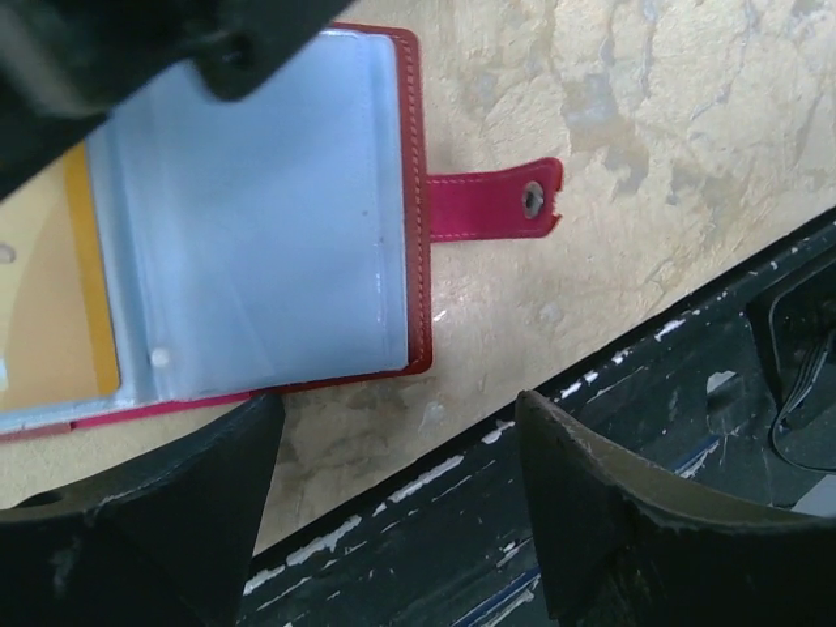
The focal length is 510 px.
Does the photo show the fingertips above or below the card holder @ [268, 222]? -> The fingertips appear below the card holder @ [268, 222] in the photo.
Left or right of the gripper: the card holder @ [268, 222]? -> Looks like left.
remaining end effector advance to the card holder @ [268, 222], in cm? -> Approx. 2.8 cm.
